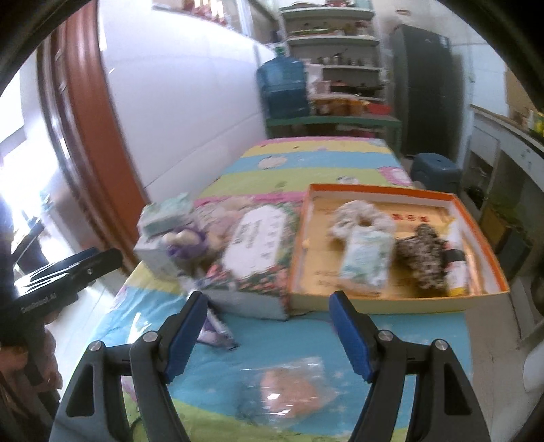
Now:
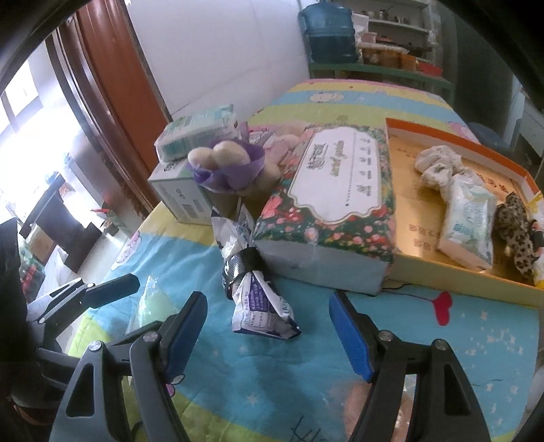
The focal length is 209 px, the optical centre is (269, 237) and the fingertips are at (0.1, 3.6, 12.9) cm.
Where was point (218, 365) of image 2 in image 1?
[189, 370]
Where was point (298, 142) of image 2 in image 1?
[236, 219]
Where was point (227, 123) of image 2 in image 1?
[185, 211]
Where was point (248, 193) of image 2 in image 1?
[201, 259]
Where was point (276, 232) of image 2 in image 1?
[214, 285]
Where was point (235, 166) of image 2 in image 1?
[191, 245]
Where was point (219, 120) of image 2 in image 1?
[180, 209]
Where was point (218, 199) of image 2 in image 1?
[182, 264]
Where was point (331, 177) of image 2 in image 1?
[247, 249]
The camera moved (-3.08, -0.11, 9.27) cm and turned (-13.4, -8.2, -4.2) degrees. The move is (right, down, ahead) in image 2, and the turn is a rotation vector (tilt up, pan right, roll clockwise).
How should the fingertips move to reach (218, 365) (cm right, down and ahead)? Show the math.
In image 1: (189, 370)
Lens distortion: too large to triangulate
Estimated depth ≈ 12.6 cm
Right of the camera ≈ -3.6 cm
Down from the camera ≈ 9.2 cm
Offset = (right, down, depth) − fingertips = (-3.6, 9.2, 12.6) − (0.1, 3.6, 12.9) = (-3.7, 5.6, -0.3) cm
Between the fingers? no
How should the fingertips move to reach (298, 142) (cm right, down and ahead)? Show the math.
In image 1: (236, 219)
Lens distortion: too large to triangulate
Estimated depth ≈ 17.8 cm
Right of the camera ≈ 2.7 cm
Down from the camera ≈ -8.7 cm
Offset = (right, down, depth) − fingertips = (2.7, -8.7, 17.8) − (0.1, 3.6, 12.9) = (2.6, -12.3, 4.9) cm
Between the fingers? no
